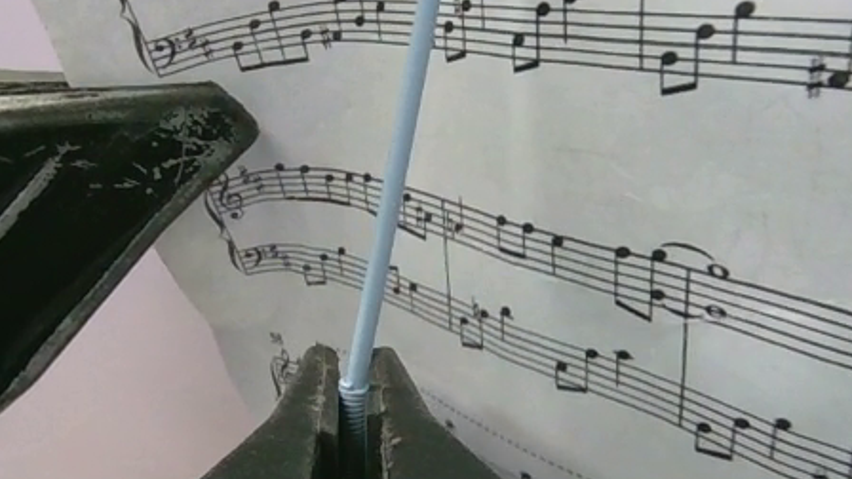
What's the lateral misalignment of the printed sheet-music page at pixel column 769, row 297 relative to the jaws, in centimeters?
My estimate is 5.1 centimeters right.

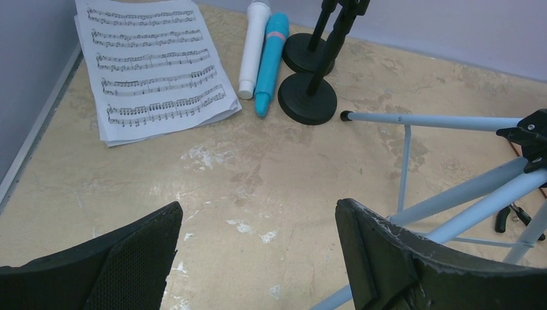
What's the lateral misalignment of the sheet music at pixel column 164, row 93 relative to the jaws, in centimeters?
My estimate is 17.5 centimeters left.

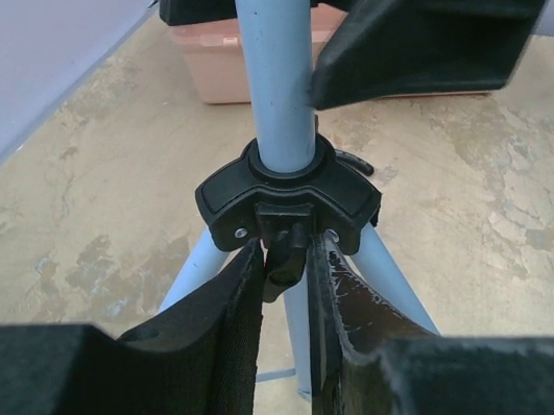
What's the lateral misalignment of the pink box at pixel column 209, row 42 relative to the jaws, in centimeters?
My estimate is 11.2 centimeters left.

